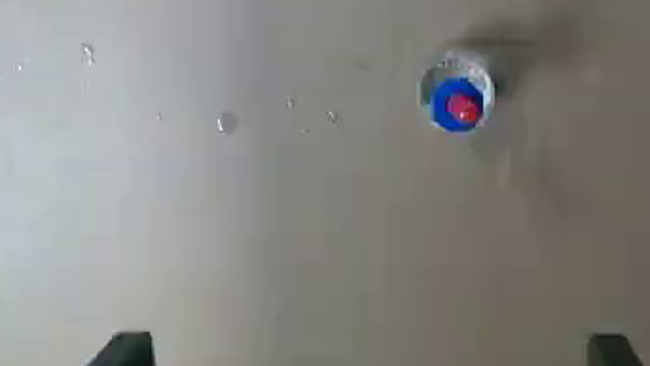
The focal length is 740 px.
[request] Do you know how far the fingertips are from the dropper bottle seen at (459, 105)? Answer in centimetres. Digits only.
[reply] 32.2
